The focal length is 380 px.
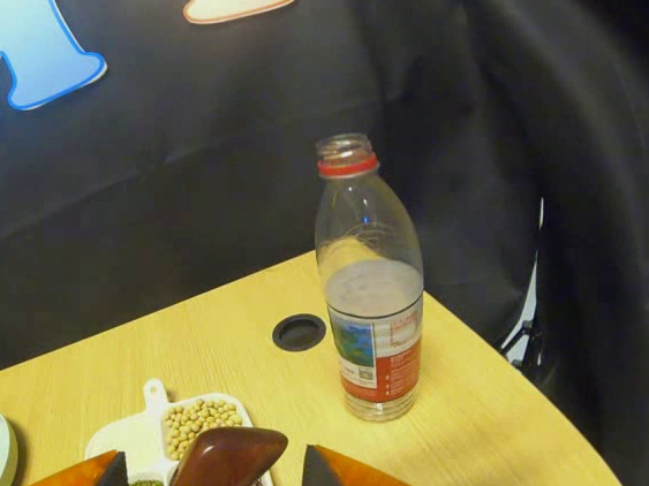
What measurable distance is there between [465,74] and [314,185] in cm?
37.2

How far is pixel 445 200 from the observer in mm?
604

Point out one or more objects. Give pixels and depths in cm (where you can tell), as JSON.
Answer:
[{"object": "water bottle", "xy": [371, 282]}, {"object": "divided white dish", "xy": [138, 441], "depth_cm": 23.2}]

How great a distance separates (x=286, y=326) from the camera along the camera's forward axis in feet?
1.182

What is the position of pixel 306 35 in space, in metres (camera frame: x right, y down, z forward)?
(0.002, -0.357, 0.482)

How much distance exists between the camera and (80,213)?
427 millimetres

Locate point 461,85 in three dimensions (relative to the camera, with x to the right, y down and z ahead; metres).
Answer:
(0.258, -0.311, 0.564)

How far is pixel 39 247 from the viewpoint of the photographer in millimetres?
410

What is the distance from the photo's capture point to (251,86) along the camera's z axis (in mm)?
476

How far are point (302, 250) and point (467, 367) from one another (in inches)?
13.93

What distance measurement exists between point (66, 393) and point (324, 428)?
0.298 meters

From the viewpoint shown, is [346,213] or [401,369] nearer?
[346,213]

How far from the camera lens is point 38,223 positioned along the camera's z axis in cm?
40.2

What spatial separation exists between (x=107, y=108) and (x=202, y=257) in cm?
28.1

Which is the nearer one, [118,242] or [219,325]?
[219,325]

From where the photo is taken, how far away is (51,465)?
212mm

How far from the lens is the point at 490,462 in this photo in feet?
0.632
